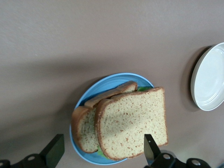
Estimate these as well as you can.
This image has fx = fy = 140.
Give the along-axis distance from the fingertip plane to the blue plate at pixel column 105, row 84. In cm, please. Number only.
9.1
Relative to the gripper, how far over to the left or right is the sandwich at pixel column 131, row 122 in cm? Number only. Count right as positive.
+4.1
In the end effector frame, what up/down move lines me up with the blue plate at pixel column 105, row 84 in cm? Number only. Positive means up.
+5.7
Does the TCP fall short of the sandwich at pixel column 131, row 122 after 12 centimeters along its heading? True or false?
False.
